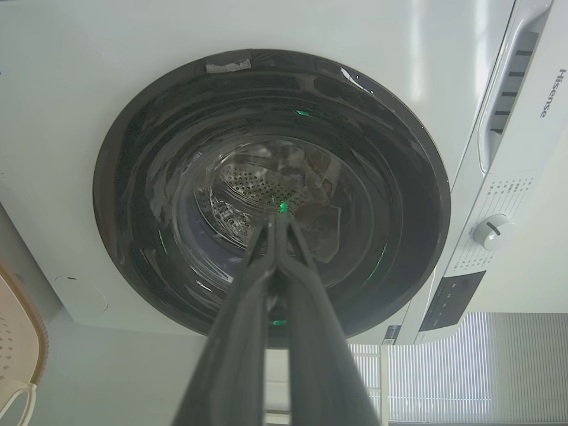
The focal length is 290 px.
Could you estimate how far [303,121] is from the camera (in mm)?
344

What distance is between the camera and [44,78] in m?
0.351

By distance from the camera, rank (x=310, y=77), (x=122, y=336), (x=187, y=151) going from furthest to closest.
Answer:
(x=122, y=336) > (x=187, y=151) > (x=310, y=77)

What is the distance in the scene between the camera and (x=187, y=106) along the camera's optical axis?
0.331m

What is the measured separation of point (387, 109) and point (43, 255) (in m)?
0.623

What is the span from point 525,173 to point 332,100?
31.0 centimetres

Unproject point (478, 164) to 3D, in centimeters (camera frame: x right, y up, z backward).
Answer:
(26.7, 6.6, -38.9)

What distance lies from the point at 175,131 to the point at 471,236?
1.565 feet

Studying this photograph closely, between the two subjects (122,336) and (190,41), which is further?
(122,336)

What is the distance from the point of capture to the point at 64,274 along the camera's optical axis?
21.43 inches

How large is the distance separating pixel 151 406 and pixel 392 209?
1070 millimetres

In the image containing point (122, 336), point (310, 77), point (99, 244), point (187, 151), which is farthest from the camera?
point (122, 336)

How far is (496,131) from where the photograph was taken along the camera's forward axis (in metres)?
0.364

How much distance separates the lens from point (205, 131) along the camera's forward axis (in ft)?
1.188

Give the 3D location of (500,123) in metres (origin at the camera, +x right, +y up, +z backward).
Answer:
(0.276, 0.113, -0.358)

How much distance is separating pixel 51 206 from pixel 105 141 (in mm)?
189

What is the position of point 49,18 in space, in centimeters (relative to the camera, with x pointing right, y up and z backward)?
(-27.0, 22.5, -31.3)

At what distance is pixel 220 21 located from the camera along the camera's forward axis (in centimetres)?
30.4

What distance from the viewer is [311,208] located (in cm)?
46.9

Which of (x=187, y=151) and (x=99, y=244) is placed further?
(x=99, y=244)

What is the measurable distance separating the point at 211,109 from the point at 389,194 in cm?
24.9

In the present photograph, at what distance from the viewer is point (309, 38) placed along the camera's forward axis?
0.304m

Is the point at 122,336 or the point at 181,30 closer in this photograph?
the point at 181,30
